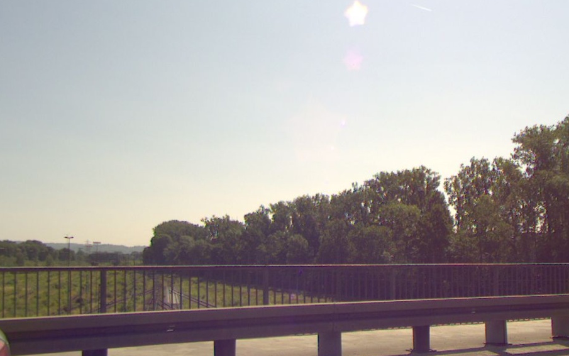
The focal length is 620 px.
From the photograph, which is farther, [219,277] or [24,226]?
[219,277]

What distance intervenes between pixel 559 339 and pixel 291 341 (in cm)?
369

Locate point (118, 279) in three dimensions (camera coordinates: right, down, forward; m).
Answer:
(-0.70, 0.41, 2.60)

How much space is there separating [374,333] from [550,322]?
2.62 m

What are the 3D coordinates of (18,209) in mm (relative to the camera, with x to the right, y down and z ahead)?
(-1309, 156, 3103)

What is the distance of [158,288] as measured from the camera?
272 centimetres

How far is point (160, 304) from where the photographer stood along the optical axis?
2.73 metres

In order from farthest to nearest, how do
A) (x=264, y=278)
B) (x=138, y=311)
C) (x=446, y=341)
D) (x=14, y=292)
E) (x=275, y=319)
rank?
1. (x=264, y=278)
2. (x=446, y=341)
3. (x=275, y=319)
4. (x=138, y=311)
5. (x=14, y=292)

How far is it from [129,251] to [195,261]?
648cm

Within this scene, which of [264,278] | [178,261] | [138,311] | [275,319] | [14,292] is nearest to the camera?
[14,292]

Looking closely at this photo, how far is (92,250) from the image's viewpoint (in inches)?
105

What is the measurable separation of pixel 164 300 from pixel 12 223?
0.70m

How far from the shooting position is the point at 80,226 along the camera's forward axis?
2.58 metres

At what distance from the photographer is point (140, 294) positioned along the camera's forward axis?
8.83 feet

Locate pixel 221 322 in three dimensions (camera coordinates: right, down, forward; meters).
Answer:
(-0.63, 1.40, 6.13)

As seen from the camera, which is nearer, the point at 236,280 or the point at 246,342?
the point at 246,342

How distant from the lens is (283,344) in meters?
7.58

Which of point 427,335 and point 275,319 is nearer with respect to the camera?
point 275,319

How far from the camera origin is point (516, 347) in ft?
24.9

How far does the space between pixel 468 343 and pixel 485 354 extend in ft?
2.12

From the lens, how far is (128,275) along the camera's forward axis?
278 centimetres

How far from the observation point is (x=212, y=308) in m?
6.07

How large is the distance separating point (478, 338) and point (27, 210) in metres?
6.85
